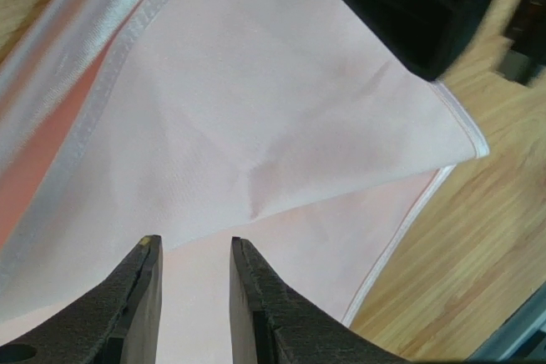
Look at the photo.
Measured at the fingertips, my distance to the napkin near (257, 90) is 10.6 cm.
